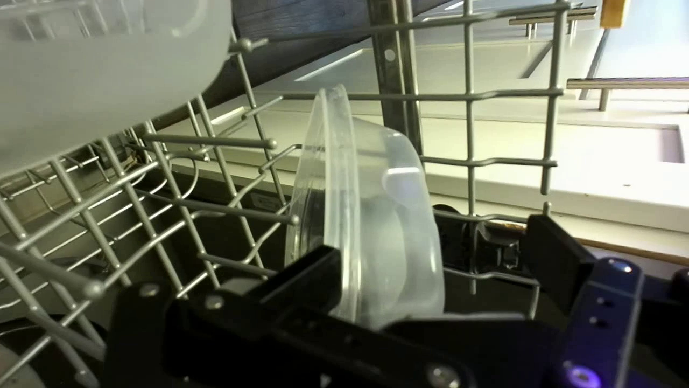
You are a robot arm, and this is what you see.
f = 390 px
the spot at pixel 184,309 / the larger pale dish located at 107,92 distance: 0.057 m
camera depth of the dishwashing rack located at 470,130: 0.243 m
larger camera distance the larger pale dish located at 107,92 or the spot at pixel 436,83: The spot at pixel 436,83
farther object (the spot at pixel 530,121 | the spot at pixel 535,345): The spot at pixel 530,121
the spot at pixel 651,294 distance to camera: 0.112 m
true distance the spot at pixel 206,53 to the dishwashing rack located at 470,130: 0.166 m
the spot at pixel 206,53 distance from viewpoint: 0.131 m
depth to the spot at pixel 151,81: 0.110 m
